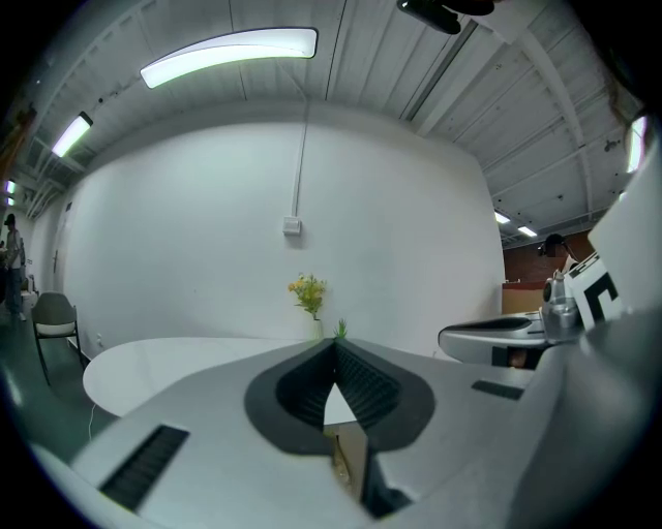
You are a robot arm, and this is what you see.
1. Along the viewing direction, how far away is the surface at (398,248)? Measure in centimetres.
Depth: 86.6 centimetres.
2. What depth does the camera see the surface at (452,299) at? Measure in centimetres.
Depth: 88.8 centimetres.
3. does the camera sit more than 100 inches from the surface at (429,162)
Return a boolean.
False
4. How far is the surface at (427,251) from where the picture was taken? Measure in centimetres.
The depth is 89.9 centimetres.
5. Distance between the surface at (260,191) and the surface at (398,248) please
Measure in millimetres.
Around 856 millimetres.
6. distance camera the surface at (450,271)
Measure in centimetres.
Approximately 91.4 centimetres.
